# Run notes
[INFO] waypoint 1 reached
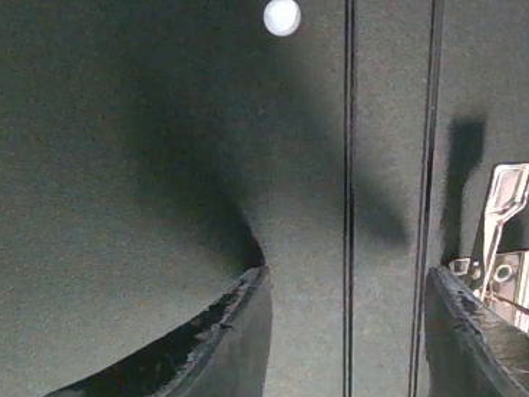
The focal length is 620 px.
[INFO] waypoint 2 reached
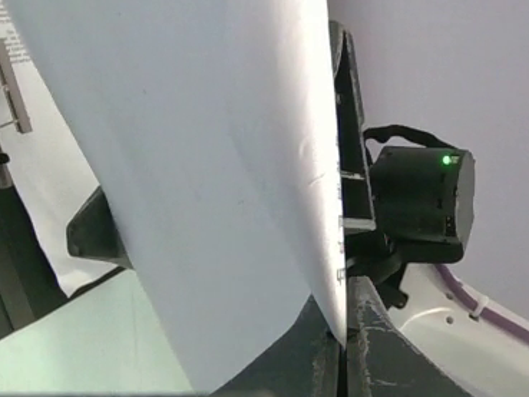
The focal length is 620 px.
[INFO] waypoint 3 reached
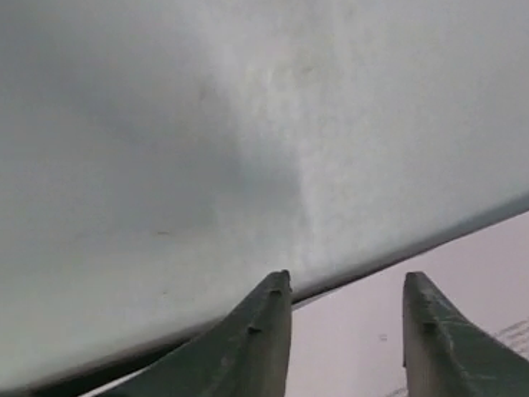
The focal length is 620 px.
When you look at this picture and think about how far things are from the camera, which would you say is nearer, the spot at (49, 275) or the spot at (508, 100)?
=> the spot at (49, 275)
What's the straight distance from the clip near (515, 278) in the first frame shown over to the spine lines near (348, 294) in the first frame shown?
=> 0.050 meters
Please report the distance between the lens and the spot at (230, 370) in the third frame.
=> 0.089 meters
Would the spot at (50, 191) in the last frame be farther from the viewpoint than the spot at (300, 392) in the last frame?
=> nope
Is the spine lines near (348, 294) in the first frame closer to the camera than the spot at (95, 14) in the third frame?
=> nope
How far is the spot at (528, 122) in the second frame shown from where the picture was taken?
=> 0.833 meters
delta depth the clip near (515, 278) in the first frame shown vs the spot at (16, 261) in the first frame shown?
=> 0.025 meters
